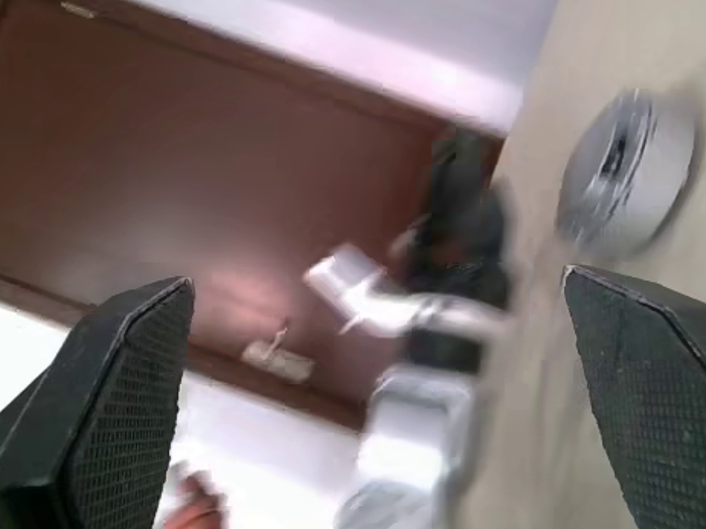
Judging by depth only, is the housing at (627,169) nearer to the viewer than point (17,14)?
yes
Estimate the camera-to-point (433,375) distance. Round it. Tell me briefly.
I'd say 0.33 meters.
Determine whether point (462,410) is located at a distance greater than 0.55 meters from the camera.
no
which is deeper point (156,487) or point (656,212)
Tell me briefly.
Point (656,212) is the more distant one.
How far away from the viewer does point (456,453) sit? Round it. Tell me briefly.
0.31 meters.
